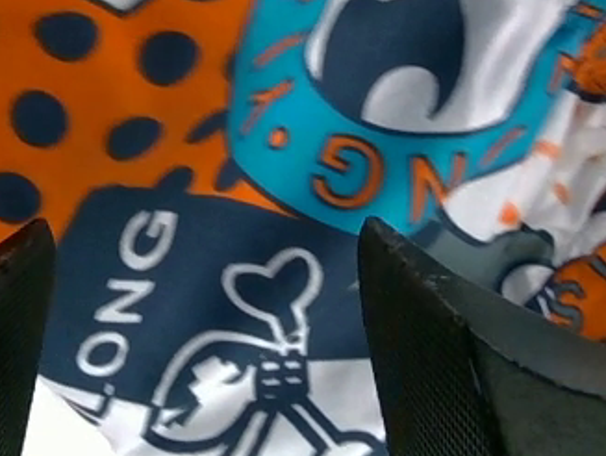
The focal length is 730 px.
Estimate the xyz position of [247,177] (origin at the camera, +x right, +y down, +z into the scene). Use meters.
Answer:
(-0.015, -0.013, 0.184)

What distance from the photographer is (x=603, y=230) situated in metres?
0.262

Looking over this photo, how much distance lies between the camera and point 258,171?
186 millimetres

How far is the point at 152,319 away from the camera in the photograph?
0.184 metres

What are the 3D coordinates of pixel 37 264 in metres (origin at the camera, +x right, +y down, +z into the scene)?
(-0.050, 0.007, 0.133)

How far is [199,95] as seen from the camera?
0.146 m

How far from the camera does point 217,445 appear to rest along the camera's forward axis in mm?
211

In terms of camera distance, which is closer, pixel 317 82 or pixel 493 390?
pixel 493 390

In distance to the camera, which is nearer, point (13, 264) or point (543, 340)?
point (543, 340)

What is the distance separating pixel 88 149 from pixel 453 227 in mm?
119

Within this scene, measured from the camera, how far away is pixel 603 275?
0.268 metres

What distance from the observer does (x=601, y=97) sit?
9.07 inches

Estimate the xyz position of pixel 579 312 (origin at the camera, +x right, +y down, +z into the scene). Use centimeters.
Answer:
(9.4, 2.8, 26.6)

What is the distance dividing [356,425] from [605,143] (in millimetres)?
114

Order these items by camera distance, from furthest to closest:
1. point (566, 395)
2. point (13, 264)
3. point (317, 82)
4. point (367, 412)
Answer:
1. point (367, 412)
2. point (317, 82)
3. point (13, 264)
4. point (566, 395)

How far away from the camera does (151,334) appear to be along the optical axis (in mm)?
186

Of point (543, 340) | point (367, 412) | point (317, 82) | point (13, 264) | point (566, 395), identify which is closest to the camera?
point (566, 395)

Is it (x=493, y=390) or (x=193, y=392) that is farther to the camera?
(x=193, y=392)

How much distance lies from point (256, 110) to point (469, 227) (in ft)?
0.286

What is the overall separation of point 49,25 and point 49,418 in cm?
13.5

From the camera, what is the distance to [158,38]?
0.430ft

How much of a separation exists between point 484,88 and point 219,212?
76 mm

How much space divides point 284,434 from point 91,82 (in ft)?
0.412
